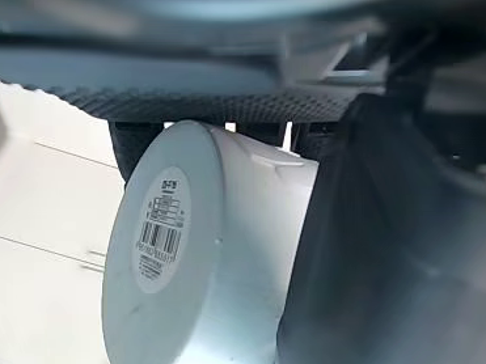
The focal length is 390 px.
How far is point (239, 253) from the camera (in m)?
0.077
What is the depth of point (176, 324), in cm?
8.3
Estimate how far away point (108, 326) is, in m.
0.111
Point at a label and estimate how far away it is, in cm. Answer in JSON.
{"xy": [163, 229], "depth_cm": 9.4}
